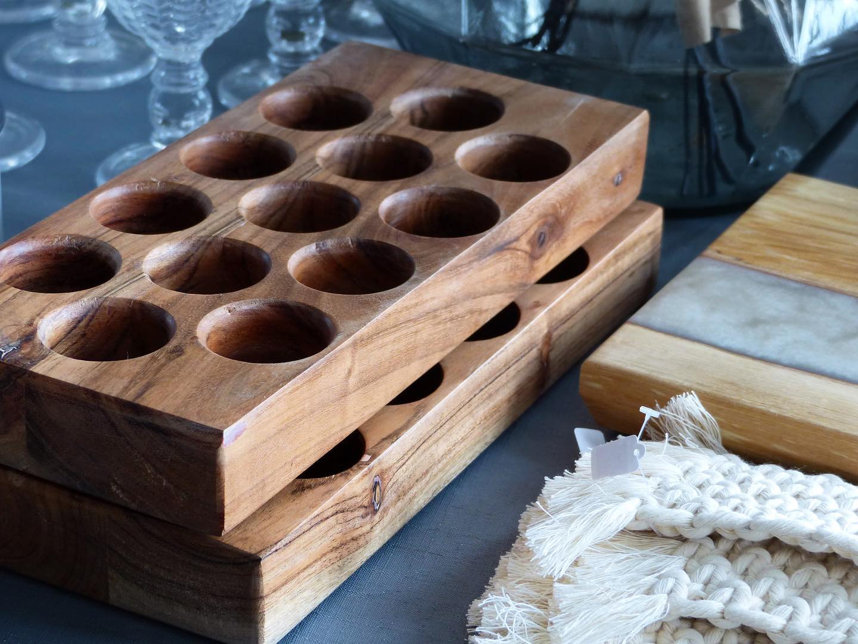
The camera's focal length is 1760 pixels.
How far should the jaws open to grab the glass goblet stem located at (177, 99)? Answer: 29 millimetres
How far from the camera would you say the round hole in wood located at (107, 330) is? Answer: 578 millimetres
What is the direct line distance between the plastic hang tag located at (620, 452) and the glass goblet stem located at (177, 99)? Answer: 331 millimetres
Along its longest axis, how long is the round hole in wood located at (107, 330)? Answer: 44 millimetres
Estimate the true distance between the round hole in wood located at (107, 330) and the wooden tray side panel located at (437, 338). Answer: 111 millimetres
